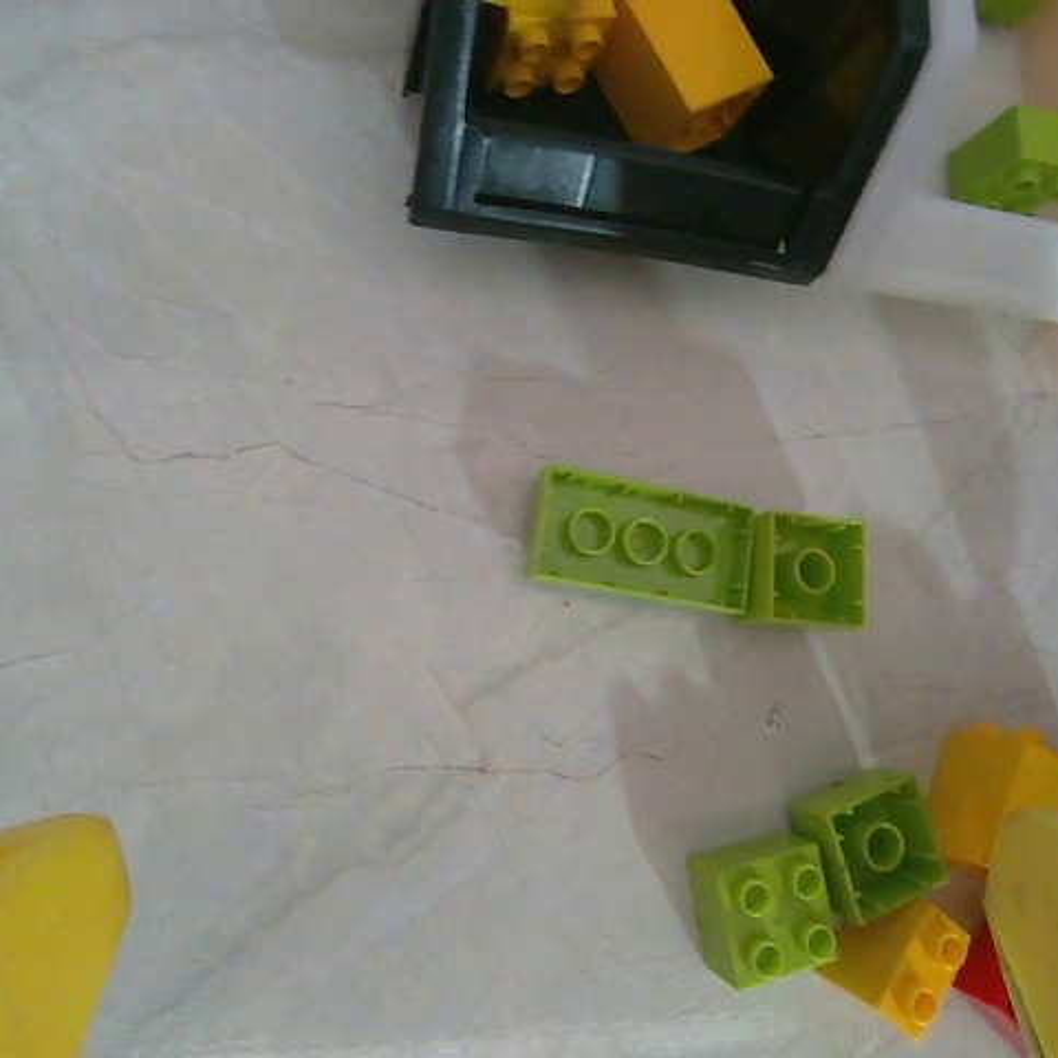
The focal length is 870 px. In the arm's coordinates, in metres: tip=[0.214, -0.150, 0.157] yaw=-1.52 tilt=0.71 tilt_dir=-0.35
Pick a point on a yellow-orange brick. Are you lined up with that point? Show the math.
Yellow-orange brick: pixel (898, 959)
Where the gripper would land if it went straight down: (380, 764)
Offset right in the picture ≈ 0.134 m
Offset up in the picture ≈ -0.053 m
Picture right, in the arm's axes = (cos(yaw), sin(yaw)) = (cos(-1.52), sin(-1.52)) = (0.051, -0.999)
Picture up, in the arm's axes = (-sin(yaw), cos(yaw)) = (0.999, 0.051)
Move = offset right × picture right + offset up × picture up = 0.134 × (0.051, -0.999) + (-0.053) × (0.999, 0.051) = (-0.046, -0.137) m
Goal = tip + move = (0.214, -0.150) + (-0.046, -0.137) = (0.168, -0.287) m
Distance to move = √((-0.046)² + (-0.137)²) = 0.145 m
Lined up (within 0.02 m)? 0.145 ≥ 0.02, so no
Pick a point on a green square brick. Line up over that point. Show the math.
Green square brick: pixel (761, 891)
Where the gripper would land if it went straight down: (380, 764)
Offset right in the picture ≈ 0.098 m
Offset up in the picture ≈ -0.034 m
Picture right, in the arm's axes = (cos(yaw), sin(yaw)) = (cos(-1.52), sin(-1.52)) = (0.051, -0.999)
Picture up, in the arm's axes = (-sin(yaw), cos(yaw)) = (0.999, 0.051)
Move = offset right × picture right + offset up × picture up = 0.098 × (0.051, -0.999) + (-0.034) × (0.999, 0.051) = (-0.029, -0.100) m
Goal = tip + move = (0.214, -0.150) + (-0.029, -0.100) = (0.185, -0.250) m
Distance to move = √((-0.029)² + (-0.100)²) = 0.104 m
Lined up to begin with (within 0.02 m)? 0.104 ≥ 0.02, so no
